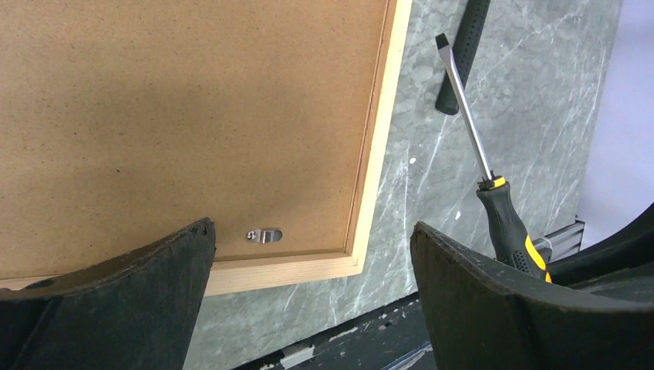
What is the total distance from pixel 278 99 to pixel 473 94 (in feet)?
0.743

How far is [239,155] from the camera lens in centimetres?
18.0

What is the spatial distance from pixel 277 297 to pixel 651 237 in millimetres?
244

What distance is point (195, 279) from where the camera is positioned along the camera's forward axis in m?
0.126

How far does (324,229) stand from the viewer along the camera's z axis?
228mm

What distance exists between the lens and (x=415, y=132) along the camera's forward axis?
0.933 ft

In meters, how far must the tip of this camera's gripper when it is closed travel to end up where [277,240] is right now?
0.063

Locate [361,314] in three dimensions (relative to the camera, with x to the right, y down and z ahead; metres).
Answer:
(0.031, 0.111, 0.290)

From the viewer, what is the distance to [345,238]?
0.241m

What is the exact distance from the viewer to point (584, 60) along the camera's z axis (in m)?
0.498

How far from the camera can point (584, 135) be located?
567mm

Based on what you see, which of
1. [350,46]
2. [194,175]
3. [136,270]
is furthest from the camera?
[350,46]

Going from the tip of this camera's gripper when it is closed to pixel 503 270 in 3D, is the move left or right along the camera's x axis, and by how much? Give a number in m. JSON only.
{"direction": "right", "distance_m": 0.055}

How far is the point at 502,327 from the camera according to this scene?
7.2cm

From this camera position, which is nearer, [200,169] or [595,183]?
[200,169]

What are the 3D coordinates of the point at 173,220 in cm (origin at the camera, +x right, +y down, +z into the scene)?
(-7.6, 1.7, 16.6)

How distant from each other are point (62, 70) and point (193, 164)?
63mm

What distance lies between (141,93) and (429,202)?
25.5 cm

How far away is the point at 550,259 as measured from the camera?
21.46 inches

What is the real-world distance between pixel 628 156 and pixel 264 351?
0.717 m

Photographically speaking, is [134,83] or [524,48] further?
[524,48]

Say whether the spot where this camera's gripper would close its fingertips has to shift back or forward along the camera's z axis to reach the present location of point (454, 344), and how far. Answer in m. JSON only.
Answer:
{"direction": "back", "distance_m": 0.051}

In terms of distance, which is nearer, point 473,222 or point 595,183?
point 473,222

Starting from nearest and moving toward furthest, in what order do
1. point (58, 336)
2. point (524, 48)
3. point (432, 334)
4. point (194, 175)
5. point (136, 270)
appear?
point (58, 336) → point (136, 270) → point (432, 334) → point (194, 175) → point (524, 48)

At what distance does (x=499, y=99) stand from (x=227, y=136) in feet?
1.026

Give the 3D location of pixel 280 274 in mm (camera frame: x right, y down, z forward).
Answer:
(-28, 53, 201)

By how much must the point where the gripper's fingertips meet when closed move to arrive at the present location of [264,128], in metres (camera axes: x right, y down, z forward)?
(-0.028, -0.050, 0.037)
